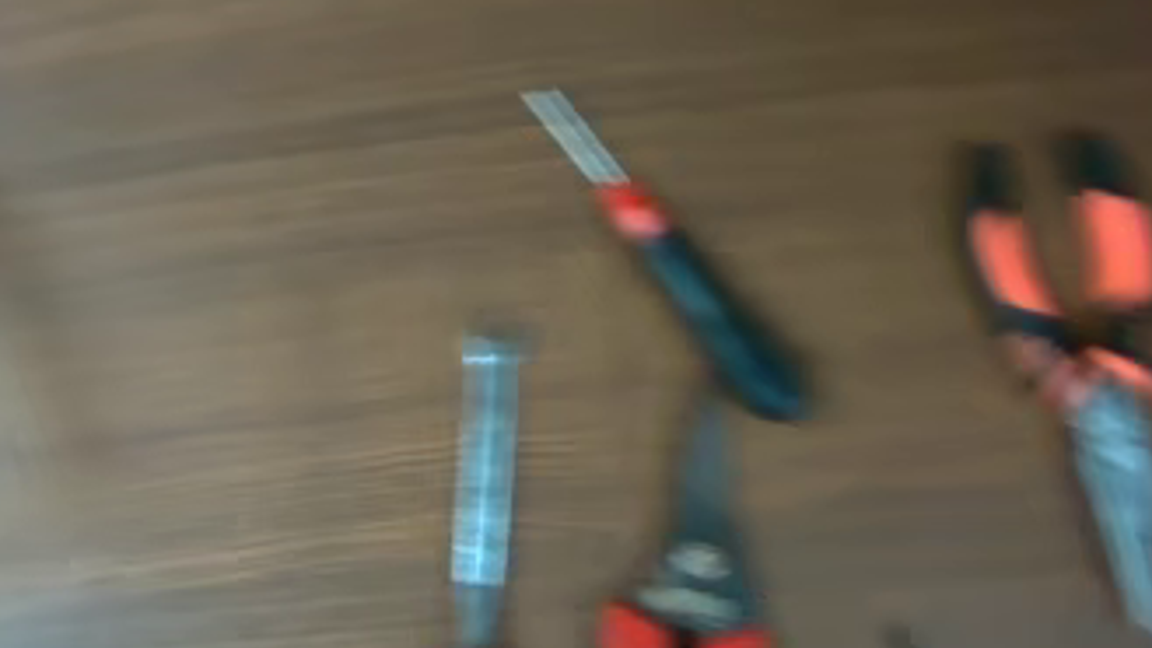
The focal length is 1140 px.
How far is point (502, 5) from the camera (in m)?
0.43
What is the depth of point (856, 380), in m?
0.39
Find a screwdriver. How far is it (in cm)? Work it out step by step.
Location: (754, 362)
Endpoints: (522, 101), (797, 414)
Apparent size = sqrt((797 - 522)^2 + (414 - 101)^2) = 417 px
Physical size: about 14.9 cm
Distance = focal length * physical size / apparent size = 1140 * 14.9 / 417 = 40.7 cm
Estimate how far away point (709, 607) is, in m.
0.36
